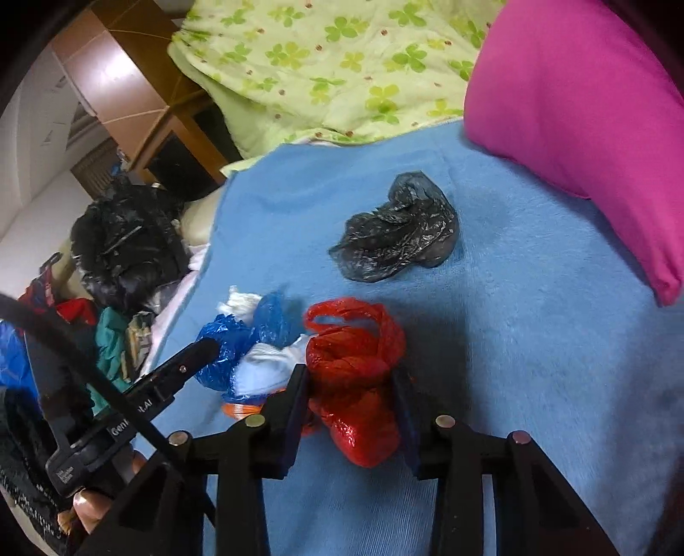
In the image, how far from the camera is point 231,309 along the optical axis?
265mm

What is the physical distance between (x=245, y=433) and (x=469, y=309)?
0.15m

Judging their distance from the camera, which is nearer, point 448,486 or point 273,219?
point 448,486

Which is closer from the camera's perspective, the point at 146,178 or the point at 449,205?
the point at 449,205

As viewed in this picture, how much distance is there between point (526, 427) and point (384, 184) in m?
0.32

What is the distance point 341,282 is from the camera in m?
0.26

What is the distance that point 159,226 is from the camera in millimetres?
635

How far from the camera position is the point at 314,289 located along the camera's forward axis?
0.901 feet

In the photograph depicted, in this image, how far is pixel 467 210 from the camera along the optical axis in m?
0.22

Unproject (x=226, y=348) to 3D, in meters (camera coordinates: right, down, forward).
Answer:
(-0.100, 0.039, 0.201)

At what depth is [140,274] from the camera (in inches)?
20.17

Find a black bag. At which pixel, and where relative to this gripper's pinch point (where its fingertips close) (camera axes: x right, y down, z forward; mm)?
[398, 231], offset (38, -89, 61)

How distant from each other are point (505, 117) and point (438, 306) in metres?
0.22

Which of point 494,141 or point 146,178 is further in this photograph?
point 146,178

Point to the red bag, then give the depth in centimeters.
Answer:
[355,372], 11.1 centimeters

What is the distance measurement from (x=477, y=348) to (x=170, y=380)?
193 millimetres

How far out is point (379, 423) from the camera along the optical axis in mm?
108

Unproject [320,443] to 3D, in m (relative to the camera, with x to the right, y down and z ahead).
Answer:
(-0.019, 0.101, 0.168)

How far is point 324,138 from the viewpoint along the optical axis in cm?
51.0
